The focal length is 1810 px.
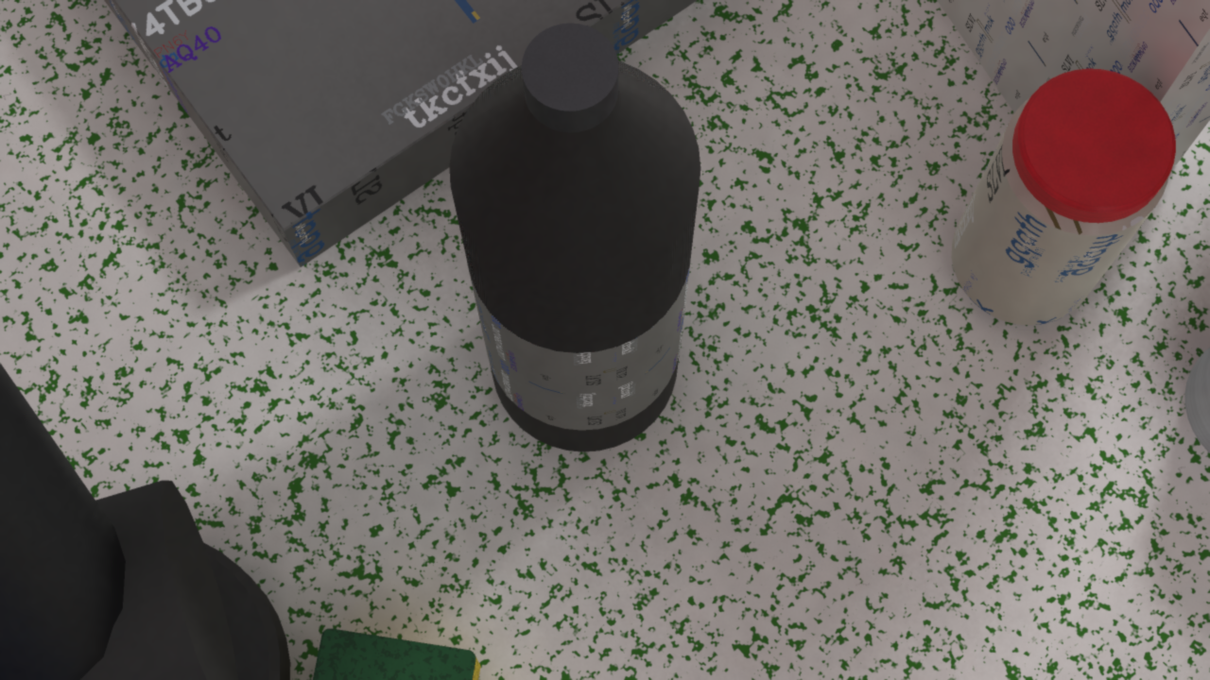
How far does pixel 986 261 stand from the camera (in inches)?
32.03

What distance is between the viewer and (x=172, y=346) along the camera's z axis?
858mm

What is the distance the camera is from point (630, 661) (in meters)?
0.81

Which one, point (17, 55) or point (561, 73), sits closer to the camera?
point (561, 73)

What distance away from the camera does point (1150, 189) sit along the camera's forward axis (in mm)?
726

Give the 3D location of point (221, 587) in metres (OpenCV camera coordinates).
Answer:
(-0.167, 0.108, 0.788)

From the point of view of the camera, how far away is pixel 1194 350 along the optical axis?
33.67 inches

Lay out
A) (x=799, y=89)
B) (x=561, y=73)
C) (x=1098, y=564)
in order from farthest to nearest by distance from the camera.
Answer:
(x=799, y=89) → (x=1098, y=564) → (x=561, y=73)

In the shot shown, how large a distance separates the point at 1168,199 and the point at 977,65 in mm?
114

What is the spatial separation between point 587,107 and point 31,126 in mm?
439

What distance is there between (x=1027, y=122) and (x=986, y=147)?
6.04 inches

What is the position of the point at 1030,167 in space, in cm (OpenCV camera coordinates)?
(17.2, -6.9, 73.0)

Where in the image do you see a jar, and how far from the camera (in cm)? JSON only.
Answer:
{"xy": [1063, 195], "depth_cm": 72.5}

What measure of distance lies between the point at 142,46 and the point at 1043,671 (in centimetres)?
51.6

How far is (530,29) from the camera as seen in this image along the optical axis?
853mm

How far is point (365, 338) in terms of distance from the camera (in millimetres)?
859

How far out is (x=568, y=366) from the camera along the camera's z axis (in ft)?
2.34

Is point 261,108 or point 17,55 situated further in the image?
point 17,55
